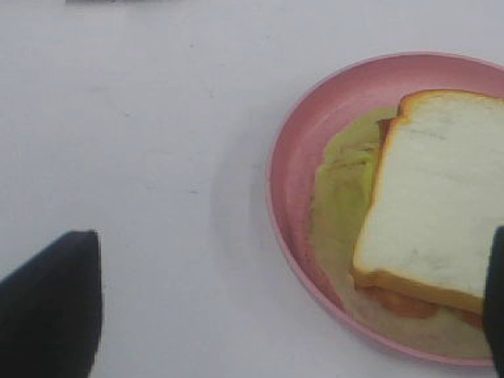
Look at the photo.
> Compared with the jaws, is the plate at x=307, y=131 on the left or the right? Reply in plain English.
Relative to my fingers, the plate at x=307, y=131 is on my right.
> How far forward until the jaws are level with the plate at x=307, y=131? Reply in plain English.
The gripper's remaining advance to be level with the plate at x=307, y=131 is 0.290 metres.
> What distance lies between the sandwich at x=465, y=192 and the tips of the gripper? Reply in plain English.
The sandwich at x=465, y=192 is located 0.255 metres from the end effector's fingertips.
